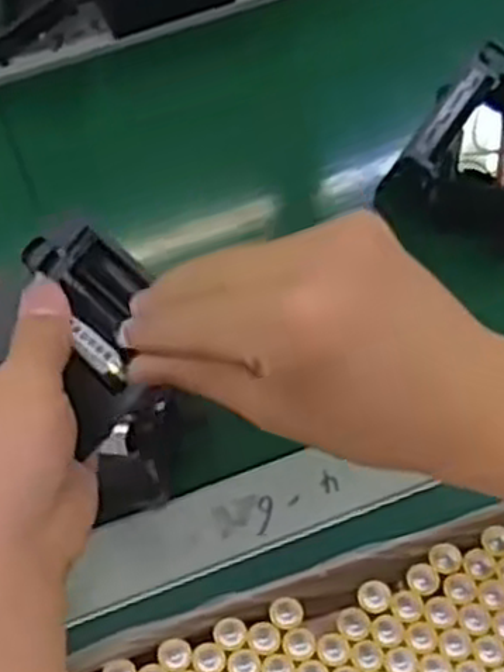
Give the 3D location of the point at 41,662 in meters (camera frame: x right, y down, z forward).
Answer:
(-0.076, 0.118, 0.332)

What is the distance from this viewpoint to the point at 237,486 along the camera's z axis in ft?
1.559

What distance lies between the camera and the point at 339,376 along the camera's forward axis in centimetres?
31.6

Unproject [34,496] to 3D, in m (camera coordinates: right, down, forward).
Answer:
(-0.078, 0.057, 0.335)

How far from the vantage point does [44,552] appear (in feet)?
1.108

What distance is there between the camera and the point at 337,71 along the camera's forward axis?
947 millimetres

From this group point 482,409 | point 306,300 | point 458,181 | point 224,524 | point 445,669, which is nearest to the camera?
point 306,300

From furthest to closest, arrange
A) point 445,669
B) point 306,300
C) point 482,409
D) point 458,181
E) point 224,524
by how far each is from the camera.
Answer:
point 458,181 > point 224,524 > point 445,669 > point 482,409 > point 306,300

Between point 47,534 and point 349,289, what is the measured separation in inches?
5.48

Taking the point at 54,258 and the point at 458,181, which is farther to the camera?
the point at 458,181

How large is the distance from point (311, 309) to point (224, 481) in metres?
0.191

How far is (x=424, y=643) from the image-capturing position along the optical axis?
39.1 cm

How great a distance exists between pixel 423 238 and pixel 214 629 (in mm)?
268

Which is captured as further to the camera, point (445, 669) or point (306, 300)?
point (445, 669)

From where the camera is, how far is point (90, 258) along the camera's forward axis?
408mm

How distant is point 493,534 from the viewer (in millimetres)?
417

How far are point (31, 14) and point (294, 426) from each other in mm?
367

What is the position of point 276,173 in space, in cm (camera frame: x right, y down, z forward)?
(2.3, -16.0, 100.0)

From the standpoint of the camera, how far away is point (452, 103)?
0.512 m

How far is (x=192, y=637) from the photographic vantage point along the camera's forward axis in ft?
1.270

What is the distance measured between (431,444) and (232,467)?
156 millimetres

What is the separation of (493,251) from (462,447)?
0.244 m

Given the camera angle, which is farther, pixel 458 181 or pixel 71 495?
pixel 458 181
